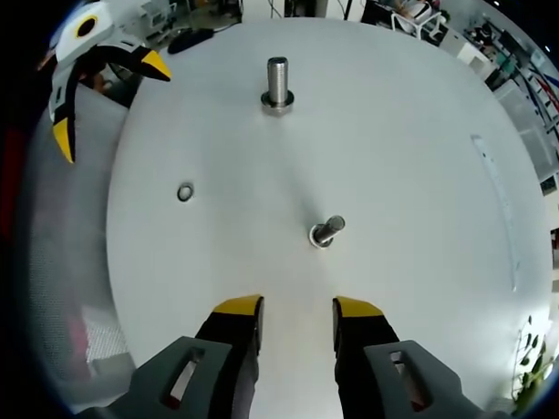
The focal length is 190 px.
Now find how far the point at (186, 155) is from the point at (283, 210). Answer in millimetres. Number only.
120
More than 90 millimetres between the camera and the point at (304, 260)? Yes or no?
Yes
Could you estimate how far the point at (423, 139) is from the camera, in millimetres? Number only.
187
